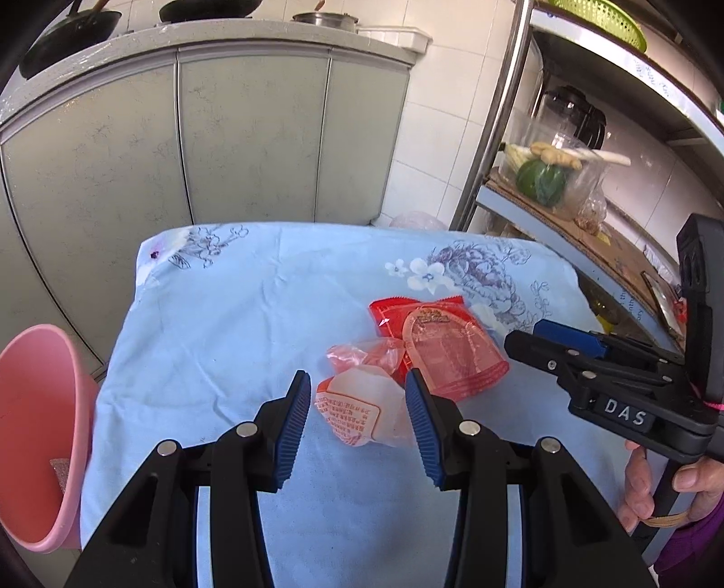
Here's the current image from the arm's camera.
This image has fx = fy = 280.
Is point 350,271 farther from the camera than point 471,174, or is it the other way around?
=> Point 471,174
Figure out whether point 384,97 or point 431,506 is nearer the camera.
=> Point 431,506
Which one's nearer, point 532,265 or point 553,120?
=> Point 532,265
How far off is point 331,410 from whoever took this picture in inches?
=> About 5.5 inches
what's the real distance point 384,97 to point 553,120
[inches]
=> About 21.1 inches
